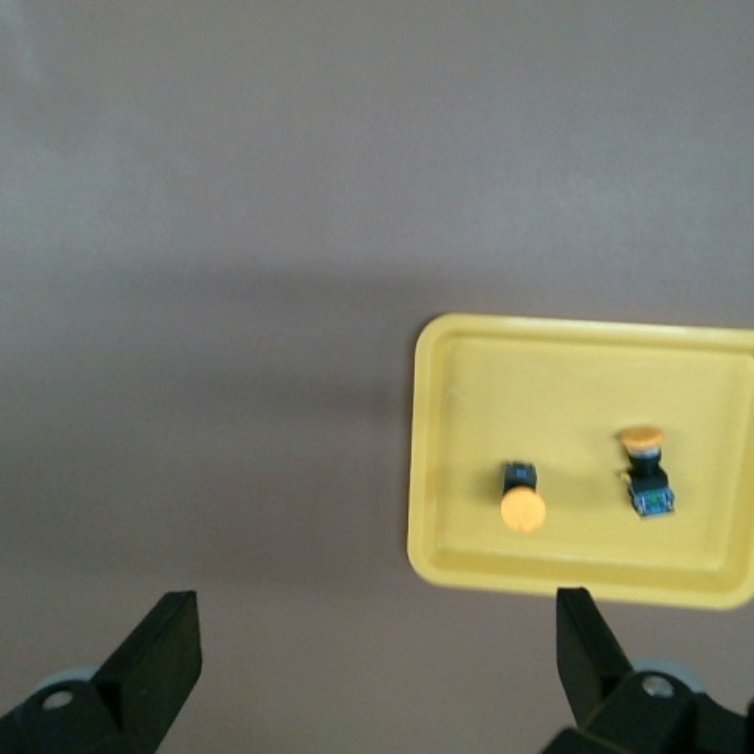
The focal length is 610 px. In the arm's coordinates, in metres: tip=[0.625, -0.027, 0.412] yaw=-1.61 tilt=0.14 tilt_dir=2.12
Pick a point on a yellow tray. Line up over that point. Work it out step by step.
Yellow tray: at (511, 388)
Spot straight below the gripper: (455, 357)
Offset right in the image ≈ 0.052 m
Offset up in the image ≈ -0.030 m
Image right, in the arm's axes = (cos(yaw), sin(yaw)) = (cos(-1.61), sin(-1.61)) = (-0.039, -0.999)
Image up, in the arm's axes = (-sin(yaw), cos(yaw)) = (0.999, -0.039)
Move = offset right × image right + offset up × image up = 0.052 × (-0.039, -0.999) + (-0.030) × (0.999, -0.039) = (-0.032, -0.051) m
Goal = tip + move = (0.625, -0.027) + (-0.032, -0.051) = (0.593, -0.078) m
Length of the move = √((-0.032)² + (-0.051)²) = 0.060 m
Lined up before the move (within 0.02 m)? 0.060 ≥ 0.02, so no
